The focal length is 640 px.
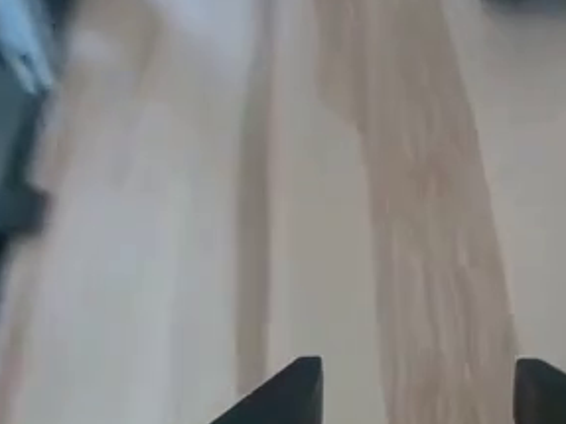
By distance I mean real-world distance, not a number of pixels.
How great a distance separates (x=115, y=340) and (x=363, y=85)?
0.510ft

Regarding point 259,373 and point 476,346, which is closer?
point 476,346

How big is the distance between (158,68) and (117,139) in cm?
4.9

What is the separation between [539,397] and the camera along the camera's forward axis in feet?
0.283

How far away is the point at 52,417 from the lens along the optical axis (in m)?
0.266

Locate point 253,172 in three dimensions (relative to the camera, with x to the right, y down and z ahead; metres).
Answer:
(-0.012, -0.017, 0.294)

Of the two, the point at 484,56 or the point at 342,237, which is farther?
the point at 484,56

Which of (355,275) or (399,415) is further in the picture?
(355,275)

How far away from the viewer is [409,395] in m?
0.206

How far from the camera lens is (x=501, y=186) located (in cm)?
23.4

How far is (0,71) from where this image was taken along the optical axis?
1.441 ft

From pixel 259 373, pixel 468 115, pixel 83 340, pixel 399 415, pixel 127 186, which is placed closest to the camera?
pixel 399 415

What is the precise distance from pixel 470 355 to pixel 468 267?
0.034 m

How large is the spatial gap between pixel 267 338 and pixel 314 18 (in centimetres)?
17.5

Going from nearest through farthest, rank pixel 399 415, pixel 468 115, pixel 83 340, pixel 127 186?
pixel 399 415, pixel 468 115, pixel 83 340, pixel 127 186

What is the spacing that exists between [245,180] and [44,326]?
0.111 m

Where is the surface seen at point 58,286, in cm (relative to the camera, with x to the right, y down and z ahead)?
(-10.3, 3.5, 30.7)

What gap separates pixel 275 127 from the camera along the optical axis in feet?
1.001

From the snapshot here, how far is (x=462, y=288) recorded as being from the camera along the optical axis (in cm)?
21.8

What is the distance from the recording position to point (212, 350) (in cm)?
25.0

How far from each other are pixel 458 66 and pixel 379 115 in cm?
4.0

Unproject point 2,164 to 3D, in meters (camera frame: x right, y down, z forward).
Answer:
(-0.153, -0.025, 0.378)

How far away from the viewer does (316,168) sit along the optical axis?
0.280m
